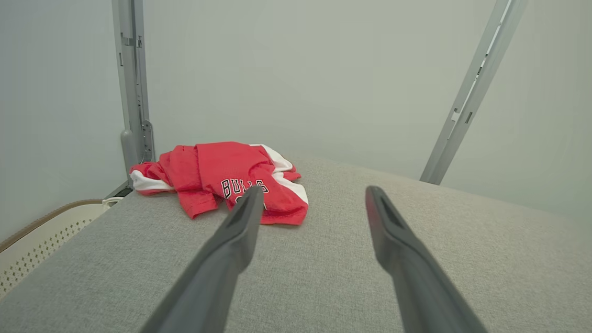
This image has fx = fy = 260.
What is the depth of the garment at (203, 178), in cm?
37.2
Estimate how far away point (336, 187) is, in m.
0.444
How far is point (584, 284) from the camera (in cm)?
33.5
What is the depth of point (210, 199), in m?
0.326
